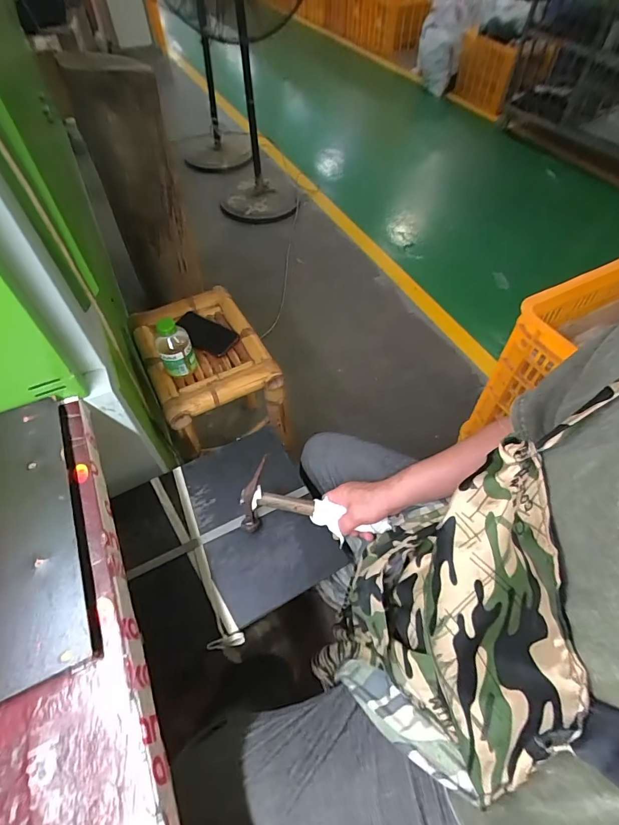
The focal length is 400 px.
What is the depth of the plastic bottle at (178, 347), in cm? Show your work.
Edge pixels: (163, 318), (184, 376)
True size ~ 13.0 cm
Size in the image = sqrt((184 - 163)**2 + (376 - 318)**2) = 62 px
Distance = focal length * true size / size in the image = 400 * 13.0 / 62 = 83.9 cm
